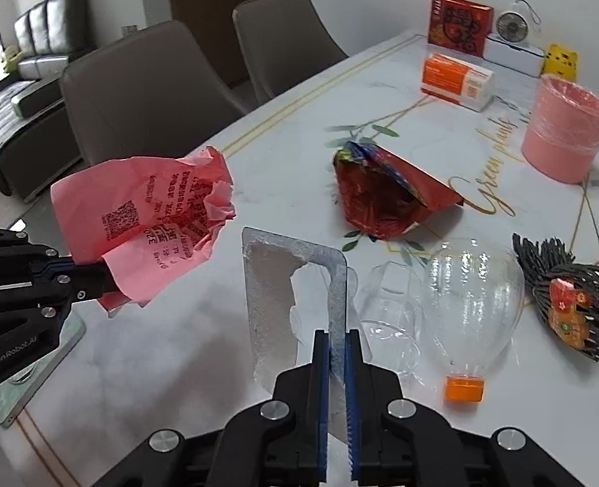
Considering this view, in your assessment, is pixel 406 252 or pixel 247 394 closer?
pixel 247 394

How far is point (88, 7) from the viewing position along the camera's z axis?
5.806 feet

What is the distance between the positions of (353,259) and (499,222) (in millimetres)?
190

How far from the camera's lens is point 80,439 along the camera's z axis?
8.98 inches

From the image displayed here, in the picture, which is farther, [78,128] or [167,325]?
[78,128]

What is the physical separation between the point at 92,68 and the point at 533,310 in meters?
0.928

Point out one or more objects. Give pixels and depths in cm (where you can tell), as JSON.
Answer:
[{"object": "torn plastic tray", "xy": [287, 291], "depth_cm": 14.1}, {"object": "marble table", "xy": [537, 435]}]

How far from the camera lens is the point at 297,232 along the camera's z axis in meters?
0.376

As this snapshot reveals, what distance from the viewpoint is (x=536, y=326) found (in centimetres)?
27.5

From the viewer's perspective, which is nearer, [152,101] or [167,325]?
[167,325]

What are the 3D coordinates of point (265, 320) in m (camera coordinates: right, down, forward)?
(-0.016, 0.034, 0.153)

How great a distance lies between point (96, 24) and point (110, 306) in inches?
106.59

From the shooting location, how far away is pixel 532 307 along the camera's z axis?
0.949 feet

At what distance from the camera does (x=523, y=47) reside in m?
0.747

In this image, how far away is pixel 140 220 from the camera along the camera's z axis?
17.1 cm

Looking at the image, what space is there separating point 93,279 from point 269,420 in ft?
0.450

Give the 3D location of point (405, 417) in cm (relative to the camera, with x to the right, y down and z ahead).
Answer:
(2.3, 4.0, 7.0)

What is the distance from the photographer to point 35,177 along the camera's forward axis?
1682mm
